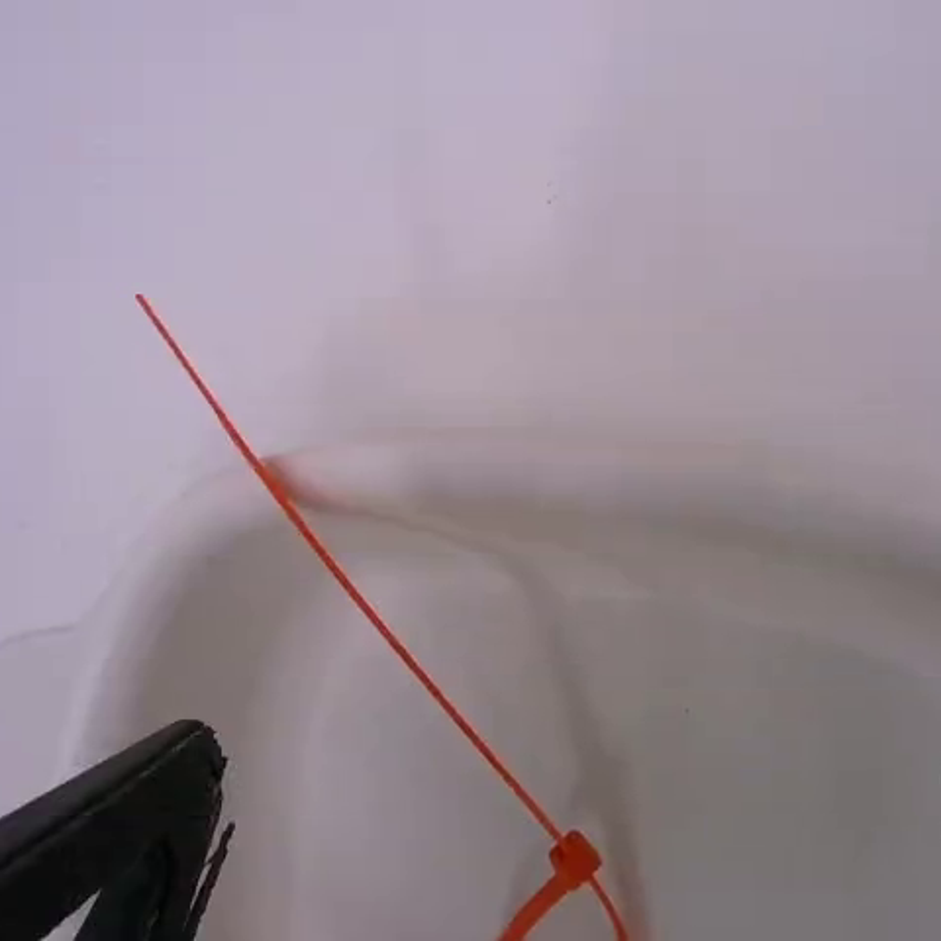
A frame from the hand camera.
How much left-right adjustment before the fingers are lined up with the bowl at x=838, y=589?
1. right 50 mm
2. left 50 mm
1

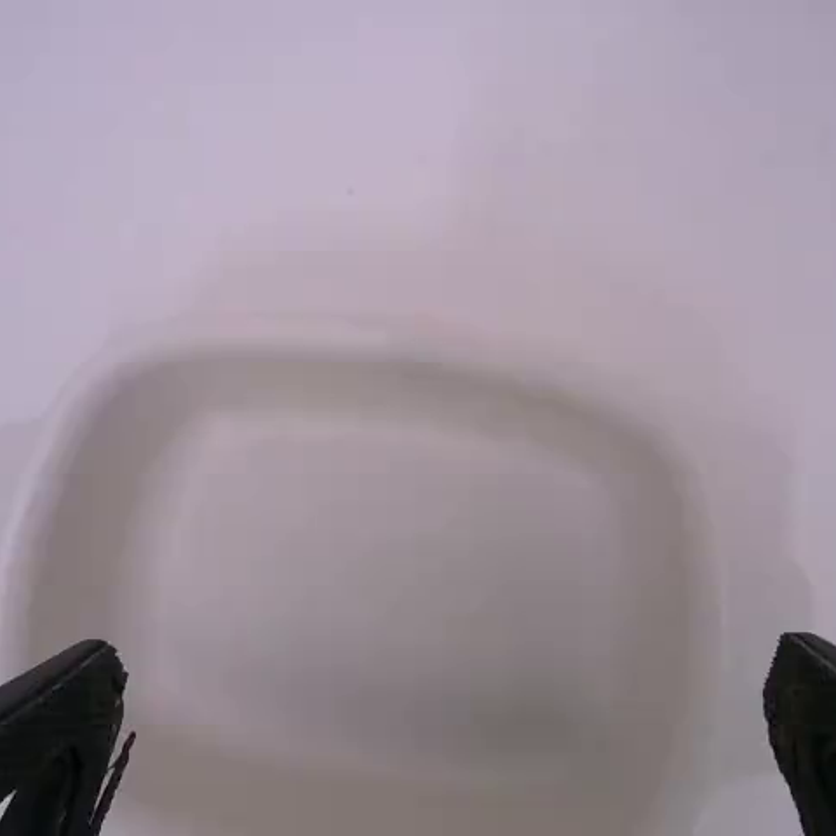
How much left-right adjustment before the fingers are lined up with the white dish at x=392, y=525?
left 18 mm

